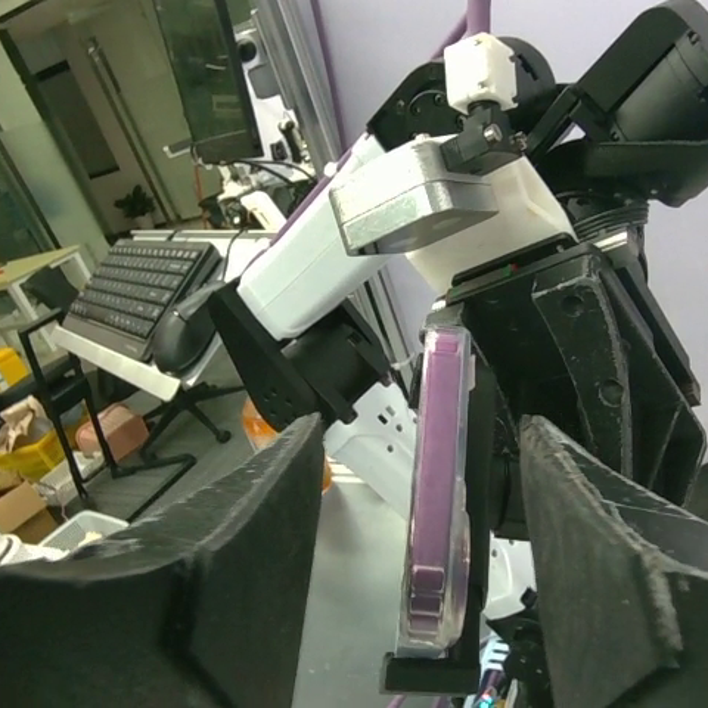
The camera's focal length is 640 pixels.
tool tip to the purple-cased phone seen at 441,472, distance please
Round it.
1 cm
